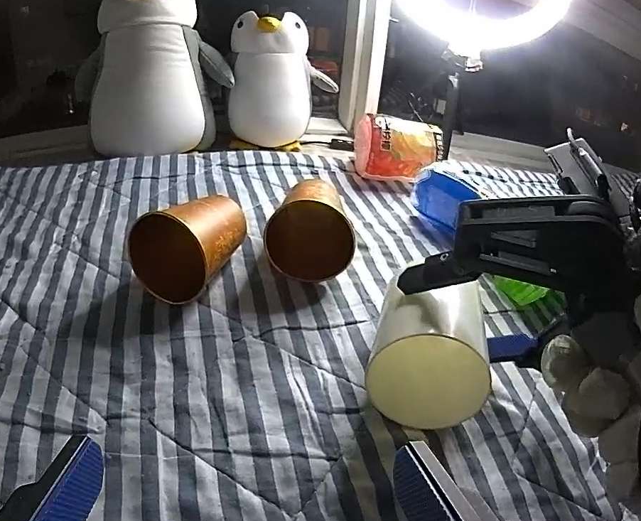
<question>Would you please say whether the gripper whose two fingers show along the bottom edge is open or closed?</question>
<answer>Open</answer>
<question>Pixel (25,50) closer than pixel (205,406)? Yes or no?</question>
<answer>No.</answer>
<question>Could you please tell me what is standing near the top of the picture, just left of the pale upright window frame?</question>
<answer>It is a black and white plush penguin.</answer>
<question>Is pixel (355,451) farther from the camera than pixel (494,377)? Yes or no?</question>
<answer>No.</answer>
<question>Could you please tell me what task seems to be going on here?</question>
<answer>Picking up or arranging cups</answer>
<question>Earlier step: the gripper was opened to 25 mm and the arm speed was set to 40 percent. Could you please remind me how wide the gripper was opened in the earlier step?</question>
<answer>The gripper was opened to 25 mm.</answer>
